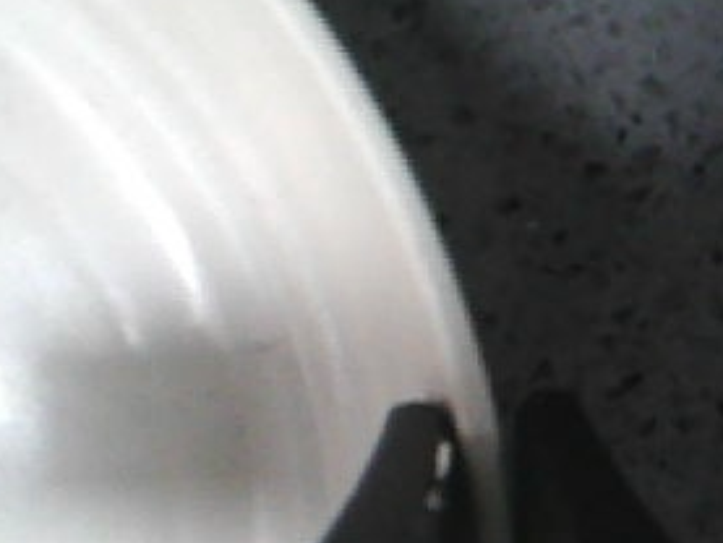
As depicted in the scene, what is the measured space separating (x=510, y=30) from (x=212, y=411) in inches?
2.01

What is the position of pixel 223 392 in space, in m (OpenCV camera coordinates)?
(-0.014, 0.013, 0.139)

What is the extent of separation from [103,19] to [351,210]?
1.25 inches

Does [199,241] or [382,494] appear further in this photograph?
[199,241]

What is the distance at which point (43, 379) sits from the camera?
0.141m

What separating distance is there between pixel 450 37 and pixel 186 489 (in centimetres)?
5.5

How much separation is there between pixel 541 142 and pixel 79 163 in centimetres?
4.8

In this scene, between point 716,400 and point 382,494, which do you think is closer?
point 382,494

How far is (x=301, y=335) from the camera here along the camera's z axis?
13.3 centimetres

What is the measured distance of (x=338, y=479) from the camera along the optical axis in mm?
135

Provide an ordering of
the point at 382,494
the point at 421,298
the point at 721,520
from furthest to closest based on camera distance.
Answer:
the point at 721,520 → the point at 421,298 → the point at 382,494

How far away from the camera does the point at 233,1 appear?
123mm

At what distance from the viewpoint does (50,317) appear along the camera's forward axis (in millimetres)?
139

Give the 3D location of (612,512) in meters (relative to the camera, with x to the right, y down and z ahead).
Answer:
(0.018, 0.017, 0.092)

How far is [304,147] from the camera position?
0.412ft

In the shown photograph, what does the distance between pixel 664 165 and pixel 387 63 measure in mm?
32

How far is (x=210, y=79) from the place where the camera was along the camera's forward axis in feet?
0.419

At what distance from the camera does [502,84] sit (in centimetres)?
13.6

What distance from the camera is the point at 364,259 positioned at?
0.411 ft

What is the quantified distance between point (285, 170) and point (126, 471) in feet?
0.124

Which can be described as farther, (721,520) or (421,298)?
(721,520)

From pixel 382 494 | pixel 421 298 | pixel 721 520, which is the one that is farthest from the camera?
pixel 721 520

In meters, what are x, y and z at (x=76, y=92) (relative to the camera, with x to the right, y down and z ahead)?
(-0.029, -0.018, 0.133)
